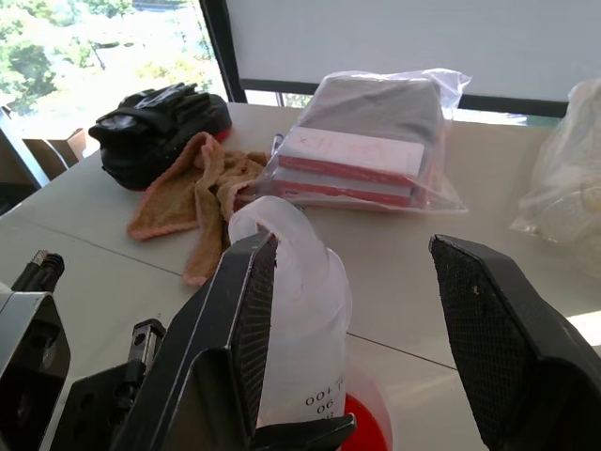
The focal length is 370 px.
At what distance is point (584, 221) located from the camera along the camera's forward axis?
352mm

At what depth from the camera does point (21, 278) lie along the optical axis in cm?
12.8

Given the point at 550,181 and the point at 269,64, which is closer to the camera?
the point at 550,181

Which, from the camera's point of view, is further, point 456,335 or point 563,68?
point 563,68

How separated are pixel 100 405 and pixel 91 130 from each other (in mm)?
505

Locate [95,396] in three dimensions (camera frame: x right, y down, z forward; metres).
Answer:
(-0.072, 0.062, 0.130)

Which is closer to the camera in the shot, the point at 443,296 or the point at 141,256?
the point at 443,296

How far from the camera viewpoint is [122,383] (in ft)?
0.44

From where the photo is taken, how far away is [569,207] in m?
0.36

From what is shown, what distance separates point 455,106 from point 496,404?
576mm

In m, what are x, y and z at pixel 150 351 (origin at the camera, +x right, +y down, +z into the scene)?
(-0.061, 0.053, 0.153)

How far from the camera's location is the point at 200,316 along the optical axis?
0.06m

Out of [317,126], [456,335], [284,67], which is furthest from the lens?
[284,67]

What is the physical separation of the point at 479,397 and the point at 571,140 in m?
0.47

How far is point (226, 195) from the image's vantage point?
43.5 cm

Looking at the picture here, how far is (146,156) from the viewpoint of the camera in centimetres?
52.9

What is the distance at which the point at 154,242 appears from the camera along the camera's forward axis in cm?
46.9

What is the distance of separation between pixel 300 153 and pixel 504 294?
38.6 centimetres

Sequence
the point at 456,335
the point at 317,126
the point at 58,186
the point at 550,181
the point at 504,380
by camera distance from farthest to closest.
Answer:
the point at 58,186, the point at 317,126, the point at 550,181, the point at 456,335, the point at 504,380

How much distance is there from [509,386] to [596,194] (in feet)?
1.27

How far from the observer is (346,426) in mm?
146

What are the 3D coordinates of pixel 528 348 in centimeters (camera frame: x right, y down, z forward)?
(3.6, 1.9, 5.7)

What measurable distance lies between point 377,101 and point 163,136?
31.5 centimetres
